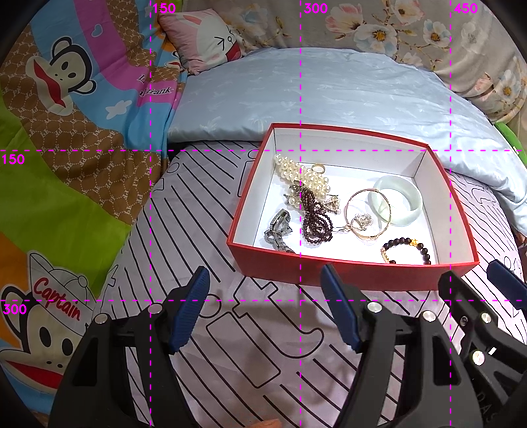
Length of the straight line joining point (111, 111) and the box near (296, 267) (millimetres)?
458 mm.
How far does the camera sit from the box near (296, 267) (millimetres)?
148 mm.
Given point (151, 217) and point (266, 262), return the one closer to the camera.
Point (266, 262).
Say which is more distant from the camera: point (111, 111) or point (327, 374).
Point (111, 111).
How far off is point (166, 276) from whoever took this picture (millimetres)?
197 mm.
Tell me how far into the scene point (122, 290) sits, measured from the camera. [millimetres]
186 mm.
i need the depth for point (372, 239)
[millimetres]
200 mm.
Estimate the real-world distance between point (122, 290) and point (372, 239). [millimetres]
296 mm.
